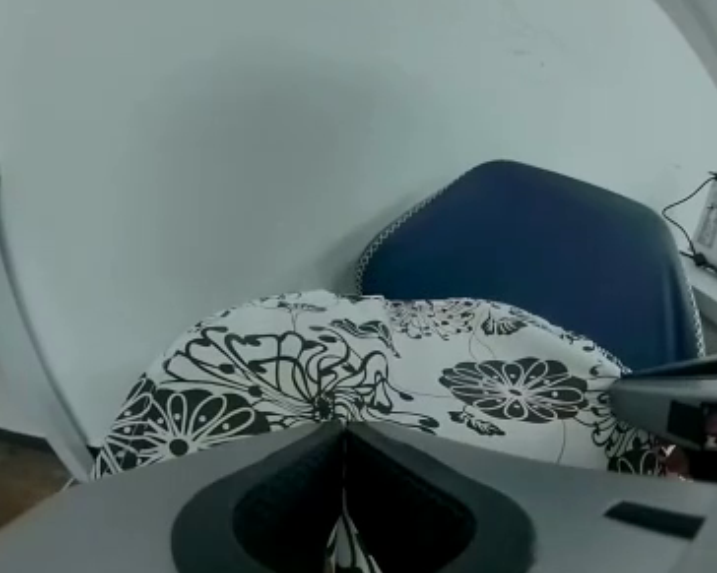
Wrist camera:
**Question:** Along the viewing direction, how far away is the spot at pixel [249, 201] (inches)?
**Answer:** About 14.5 inches.

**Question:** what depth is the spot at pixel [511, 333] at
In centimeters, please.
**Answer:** About 22.9 centimeters.

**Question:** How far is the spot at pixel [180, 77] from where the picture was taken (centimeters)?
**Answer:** About 27.1 centimeters.

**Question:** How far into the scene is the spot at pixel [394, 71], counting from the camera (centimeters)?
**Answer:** About 32.8 centimeters.

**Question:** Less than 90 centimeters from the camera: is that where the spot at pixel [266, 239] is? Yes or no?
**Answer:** Yes.

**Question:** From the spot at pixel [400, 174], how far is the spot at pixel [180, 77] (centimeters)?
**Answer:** About 31.1 centimeters.

